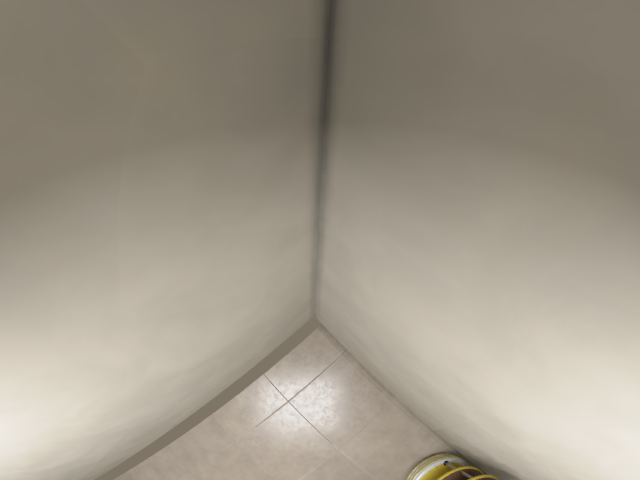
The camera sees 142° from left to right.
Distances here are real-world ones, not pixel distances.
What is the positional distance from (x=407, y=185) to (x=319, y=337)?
1871mm

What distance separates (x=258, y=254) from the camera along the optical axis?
2.069 ft

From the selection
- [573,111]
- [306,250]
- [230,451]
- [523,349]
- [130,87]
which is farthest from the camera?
[230,451]

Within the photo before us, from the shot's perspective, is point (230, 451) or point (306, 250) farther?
point (230, 451)

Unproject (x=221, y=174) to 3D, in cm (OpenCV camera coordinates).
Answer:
(-14.8, -9.8, 36.0)

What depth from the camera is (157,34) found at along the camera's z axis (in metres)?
0.152

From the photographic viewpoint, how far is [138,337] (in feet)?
1.504

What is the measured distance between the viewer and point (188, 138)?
0.273 m

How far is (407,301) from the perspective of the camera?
0.635 m

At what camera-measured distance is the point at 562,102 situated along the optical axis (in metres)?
0.136

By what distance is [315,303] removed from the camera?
167.7 centimetres

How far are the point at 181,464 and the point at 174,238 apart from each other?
2.409 m

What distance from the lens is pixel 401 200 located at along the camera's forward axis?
42.2cm

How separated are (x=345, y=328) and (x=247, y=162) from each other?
128.4cm

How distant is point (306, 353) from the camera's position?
1.962 m

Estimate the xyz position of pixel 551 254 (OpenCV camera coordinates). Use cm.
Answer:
(29.4, 1.8, 23.4)

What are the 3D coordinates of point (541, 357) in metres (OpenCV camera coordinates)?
(0.419, 0.222, 0.324)

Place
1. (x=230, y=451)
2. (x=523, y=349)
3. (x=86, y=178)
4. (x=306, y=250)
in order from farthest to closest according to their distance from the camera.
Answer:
(x=230, y=451) > (x=306, y=250) > (x=523, y=349) > (x=86, y=178)

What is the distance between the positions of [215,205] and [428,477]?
7.732 feet

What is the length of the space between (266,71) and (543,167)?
347mm

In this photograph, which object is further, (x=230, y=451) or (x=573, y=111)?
(x=230, y=451)

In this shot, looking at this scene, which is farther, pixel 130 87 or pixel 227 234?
pixel 227 234

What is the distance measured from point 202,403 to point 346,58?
2.214 meters
